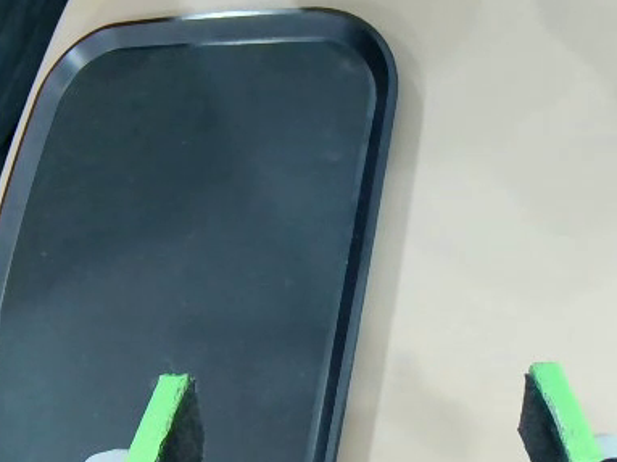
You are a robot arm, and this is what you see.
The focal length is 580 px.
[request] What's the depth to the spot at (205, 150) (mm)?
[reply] 342 mm.
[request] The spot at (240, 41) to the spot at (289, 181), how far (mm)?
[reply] 107 mm.
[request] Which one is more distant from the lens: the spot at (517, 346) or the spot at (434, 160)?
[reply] The spot at (434, 160).
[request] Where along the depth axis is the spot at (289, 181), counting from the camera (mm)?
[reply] 318 mm.
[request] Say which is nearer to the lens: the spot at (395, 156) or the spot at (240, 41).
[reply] The spot at (395, 156).
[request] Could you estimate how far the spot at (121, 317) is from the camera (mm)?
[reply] 330 mm.
